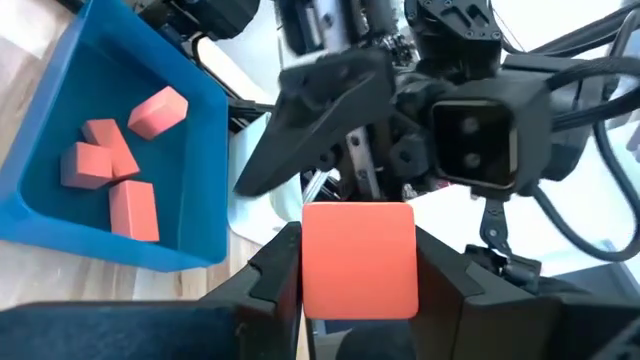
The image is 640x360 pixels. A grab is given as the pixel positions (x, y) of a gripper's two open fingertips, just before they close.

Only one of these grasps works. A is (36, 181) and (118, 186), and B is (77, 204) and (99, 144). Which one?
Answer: B

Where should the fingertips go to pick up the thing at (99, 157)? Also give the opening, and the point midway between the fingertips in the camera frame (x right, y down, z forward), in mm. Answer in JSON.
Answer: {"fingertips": [[84, 138], [94, 207]], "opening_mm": 70, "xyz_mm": [-220, -11, 304]}

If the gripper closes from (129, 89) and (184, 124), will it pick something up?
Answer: Yes

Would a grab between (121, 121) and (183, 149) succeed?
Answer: No

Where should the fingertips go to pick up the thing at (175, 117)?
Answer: [[137, 96], [177, 128]]

